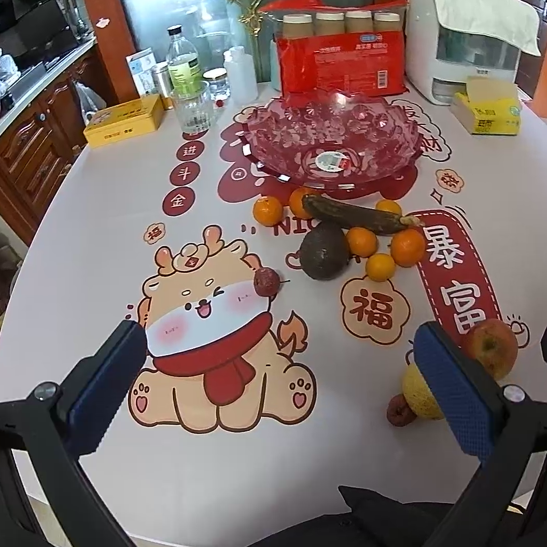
### Which is it for the dark banana to reach the red apple: farther from the camera, or closer to it?
closer

### With respect to the camera, is the yellow tissue box at (489,108) moved farther or closer when it's brought to the red apple?
closer

### In the frame, is the avocado to the right or to the left of the yellow tissue box at (489,108)?
left

### To get to the yellow tissue box at (489,108) in this view, which way must the yellow tin at (125,122) slide, left or right?
right

